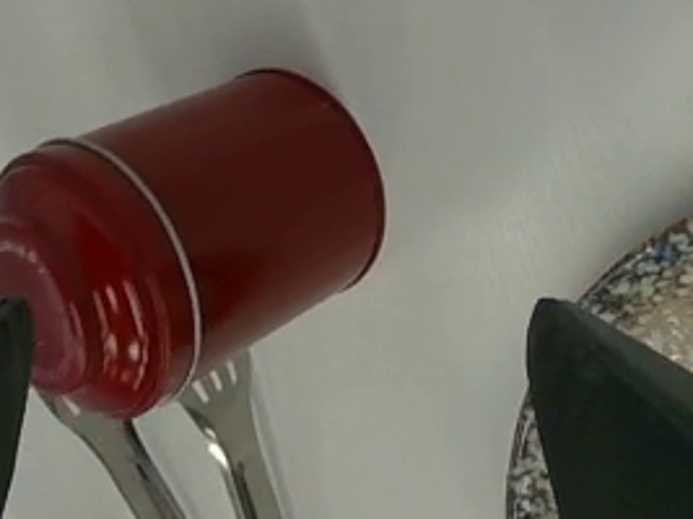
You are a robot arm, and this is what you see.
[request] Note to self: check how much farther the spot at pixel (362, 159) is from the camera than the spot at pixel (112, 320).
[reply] 2.2 inches
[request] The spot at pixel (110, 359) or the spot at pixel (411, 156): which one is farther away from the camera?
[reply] the spot at pixel (411, 156)
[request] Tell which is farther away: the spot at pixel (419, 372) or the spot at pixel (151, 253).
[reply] the spot at pixel (419, 372)
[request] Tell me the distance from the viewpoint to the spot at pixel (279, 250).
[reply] 12.3 inches
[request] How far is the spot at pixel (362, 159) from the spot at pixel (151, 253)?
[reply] 3.5 inches
